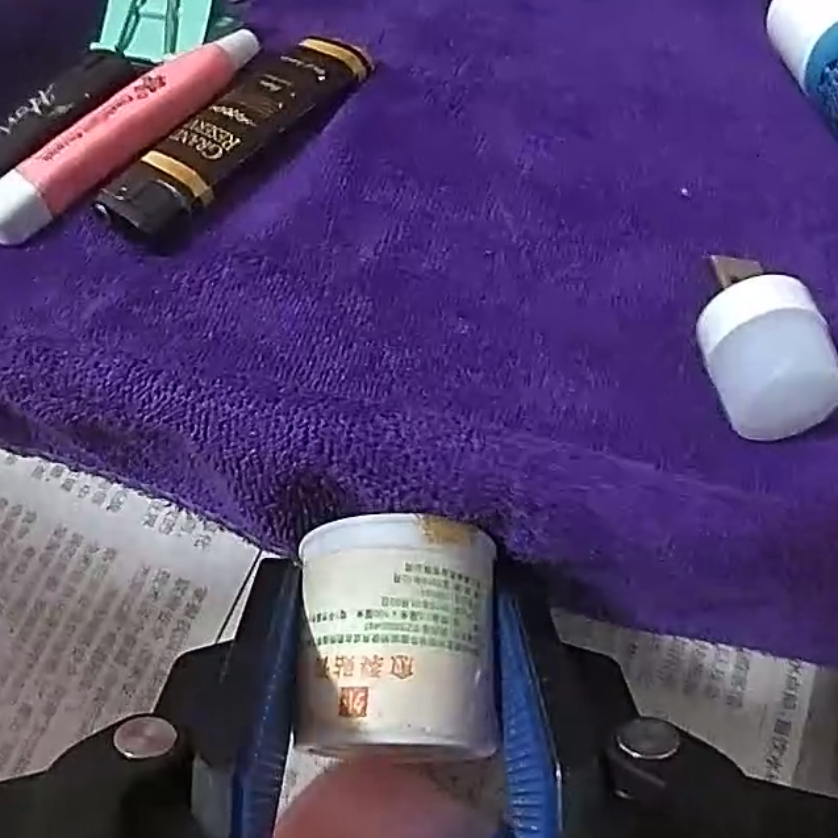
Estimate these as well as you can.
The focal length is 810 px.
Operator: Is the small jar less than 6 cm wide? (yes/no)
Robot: Yes.
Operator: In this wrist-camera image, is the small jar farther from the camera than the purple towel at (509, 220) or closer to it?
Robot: closer
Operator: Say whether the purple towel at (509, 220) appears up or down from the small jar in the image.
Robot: up
